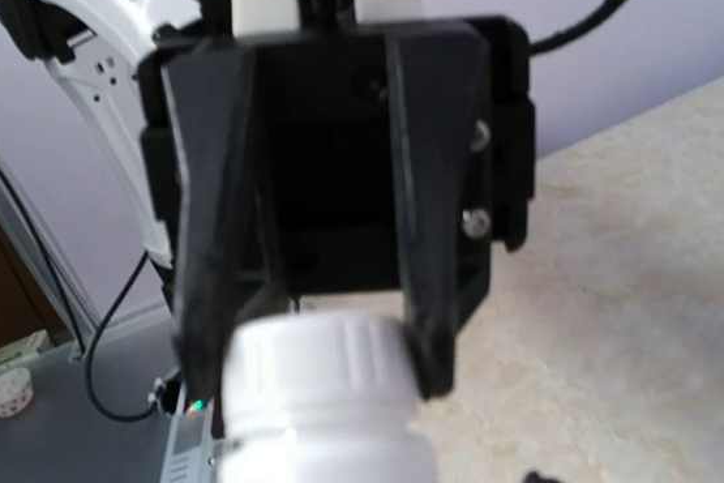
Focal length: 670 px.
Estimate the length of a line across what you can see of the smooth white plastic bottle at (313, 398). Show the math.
Physical size ≈ 2.8 cm
Edges: (223, 398), (418, 398)
Apparent size = 418 − 223 = 195 px
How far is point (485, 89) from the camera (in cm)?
13.7
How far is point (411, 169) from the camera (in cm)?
11.3
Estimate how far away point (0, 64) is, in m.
0.709
